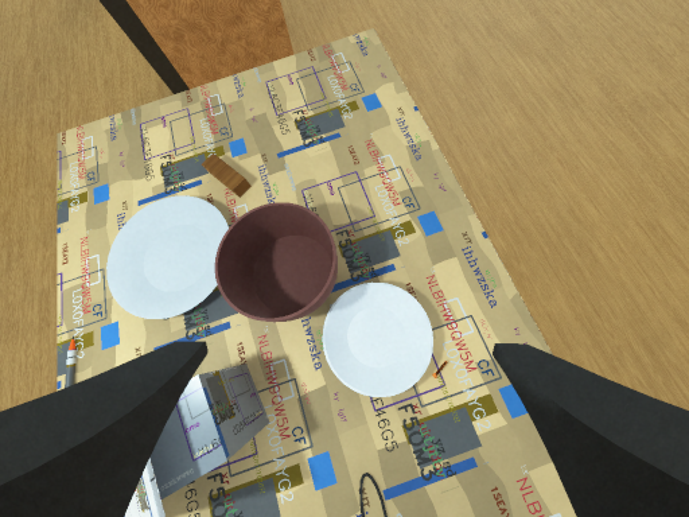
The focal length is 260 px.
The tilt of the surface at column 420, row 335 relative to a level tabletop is 36 degrees.
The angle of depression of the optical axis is 73 degrees.
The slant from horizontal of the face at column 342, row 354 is 34 degrees.
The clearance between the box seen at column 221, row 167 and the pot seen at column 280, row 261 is 9.6cm.
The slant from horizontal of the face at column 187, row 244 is 0 degrees.
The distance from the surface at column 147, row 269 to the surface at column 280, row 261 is 21.4cm.
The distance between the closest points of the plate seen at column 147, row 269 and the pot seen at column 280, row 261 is 2.6cm.
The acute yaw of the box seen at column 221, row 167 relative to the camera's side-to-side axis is 40 degrees.
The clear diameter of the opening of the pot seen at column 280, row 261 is 13.8cm.
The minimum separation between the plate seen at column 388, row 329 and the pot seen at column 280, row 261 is 1.1cm.
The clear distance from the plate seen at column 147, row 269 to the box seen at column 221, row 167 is 3.8cm.
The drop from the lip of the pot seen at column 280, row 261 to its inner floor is 7.9cm.
